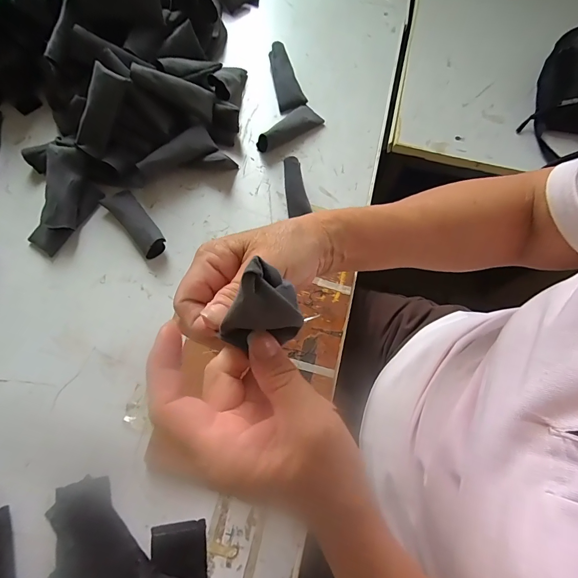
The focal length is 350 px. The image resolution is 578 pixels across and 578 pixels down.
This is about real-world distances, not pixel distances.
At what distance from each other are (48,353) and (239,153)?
14.34 inches

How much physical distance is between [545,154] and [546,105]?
6.9 centimetres

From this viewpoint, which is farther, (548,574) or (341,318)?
(341,318)

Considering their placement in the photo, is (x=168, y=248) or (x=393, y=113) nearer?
(x=168, y=248)

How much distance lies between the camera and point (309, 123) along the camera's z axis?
20.26 inches

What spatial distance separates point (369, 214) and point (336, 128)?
12.88 inches

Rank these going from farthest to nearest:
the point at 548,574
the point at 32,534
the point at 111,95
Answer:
the point at 111,95, the point at 32,534, the point at 548,574

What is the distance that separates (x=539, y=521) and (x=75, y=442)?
0.420 metres

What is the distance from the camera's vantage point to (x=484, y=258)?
1.013 ft

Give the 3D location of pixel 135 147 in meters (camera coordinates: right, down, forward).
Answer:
(-0.204, -0.188, 0.463)

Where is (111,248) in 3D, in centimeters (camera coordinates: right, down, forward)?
(-23.4, -5.3, 45.8)

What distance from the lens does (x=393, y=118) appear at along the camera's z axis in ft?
1.803

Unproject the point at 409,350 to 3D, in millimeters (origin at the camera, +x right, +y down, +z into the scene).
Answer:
(142, 73, 411)

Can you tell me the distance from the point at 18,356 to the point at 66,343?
0.182 ft

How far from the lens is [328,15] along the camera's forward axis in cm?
60.9

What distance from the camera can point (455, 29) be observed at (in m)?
0.950

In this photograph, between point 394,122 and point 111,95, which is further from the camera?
point 394,122

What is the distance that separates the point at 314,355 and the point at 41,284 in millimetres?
352

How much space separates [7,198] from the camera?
0.480 metres

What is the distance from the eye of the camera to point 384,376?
1.343 ft

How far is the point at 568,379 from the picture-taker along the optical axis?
18.7 centimetres

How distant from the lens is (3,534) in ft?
1.125

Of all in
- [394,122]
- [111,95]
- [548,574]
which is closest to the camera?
[548,574]
